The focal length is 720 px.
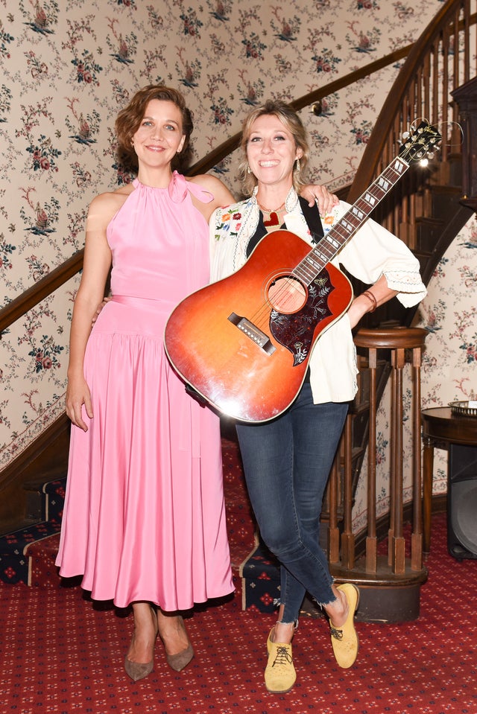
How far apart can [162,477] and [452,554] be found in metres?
1.71

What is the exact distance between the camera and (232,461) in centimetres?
326

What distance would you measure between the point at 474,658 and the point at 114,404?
1.38 metres

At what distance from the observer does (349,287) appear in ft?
6.16

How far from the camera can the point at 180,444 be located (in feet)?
6.82

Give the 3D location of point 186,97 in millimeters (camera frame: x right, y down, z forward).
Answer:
(-319, -1599, 4422)

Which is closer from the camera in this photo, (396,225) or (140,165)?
(140,165)

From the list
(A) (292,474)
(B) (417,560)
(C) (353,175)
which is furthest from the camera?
(C) (353,175)

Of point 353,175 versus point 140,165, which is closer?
point 140,165

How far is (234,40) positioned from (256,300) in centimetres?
354

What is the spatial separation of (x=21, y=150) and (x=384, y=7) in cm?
262

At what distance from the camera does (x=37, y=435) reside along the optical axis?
352 cm

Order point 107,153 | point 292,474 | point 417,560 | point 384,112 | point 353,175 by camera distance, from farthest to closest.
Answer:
point 353,175
point 107,153
point 384,112
point 417,560
point 292,474

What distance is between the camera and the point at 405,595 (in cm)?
254

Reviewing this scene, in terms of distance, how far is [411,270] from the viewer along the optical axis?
1.92 m

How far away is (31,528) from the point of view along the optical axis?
3238 millimetres

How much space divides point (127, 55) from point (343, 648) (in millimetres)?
3208

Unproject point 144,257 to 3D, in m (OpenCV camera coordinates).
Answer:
(-0.27, -0.29, 2.06)

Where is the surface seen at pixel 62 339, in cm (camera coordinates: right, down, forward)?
(-89, -9, 361)

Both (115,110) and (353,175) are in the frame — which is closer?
(115,110)

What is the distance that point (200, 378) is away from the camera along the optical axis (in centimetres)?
182

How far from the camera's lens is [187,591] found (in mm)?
2121

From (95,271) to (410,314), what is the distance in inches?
76.8
